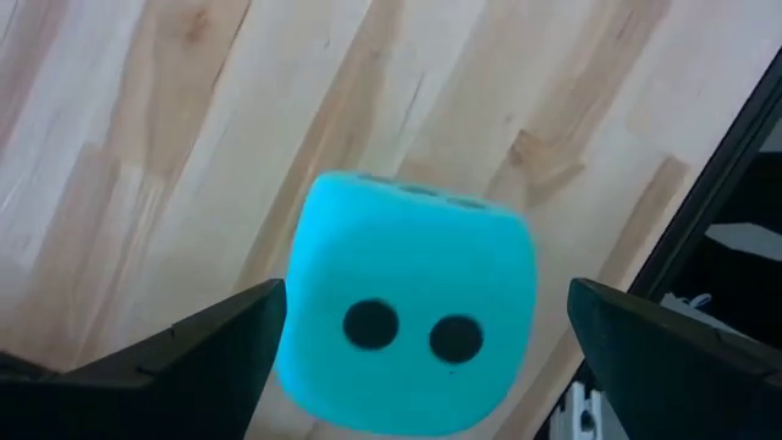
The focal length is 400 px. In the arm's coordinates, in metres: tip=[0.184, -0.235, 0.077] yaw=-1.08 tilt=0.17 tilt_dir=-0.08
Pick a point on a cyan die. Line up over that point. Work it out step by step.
Cyan die: at (409, 324)
Where the gripper would land: (431, 292)
Error right in the image ~ -0.006 m
Error up in the image ~ -0.008 m
Image right, in the arm's axes = (cos(yaw), sin(yaw)) = (cos(-1.08), sin(-1.08)) = (0.471, -0.882)
Image up, in the arm's axes = (-sin(yaw), cos(yaw)) = (0.882, 0.471)
Move = error right * image right + error up * image up = -0.006 * (0.471, -0.882) + (-0.008) * (0.882, 0.471) = (-0.010, 0.002) m
Goal = tip + move = (0.184, -0.235) + (-0.010, 0.002) = (0.174, -0.233) m
Length of the move = sqrt((-0.010)**2 + 0.002**2) = 0.010 m
Already lined up (within 0.02 m)? 0.010 < 0.02, so yes
